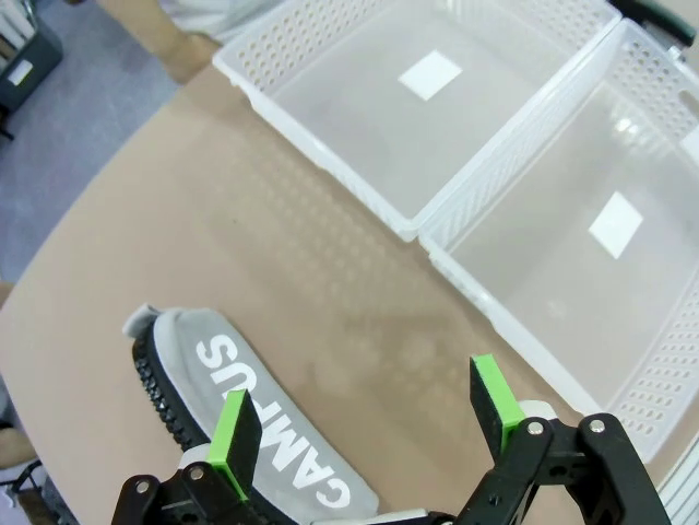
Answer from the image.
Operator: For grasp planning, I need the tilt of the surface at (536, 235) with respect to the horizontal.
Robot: ~0°
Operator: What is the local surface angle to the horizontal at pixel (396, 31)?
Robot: ~1°
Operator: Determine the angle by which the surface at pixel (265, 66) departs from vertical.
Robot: ~4°
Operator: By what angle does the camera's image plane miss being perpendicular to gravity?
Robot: ~14°
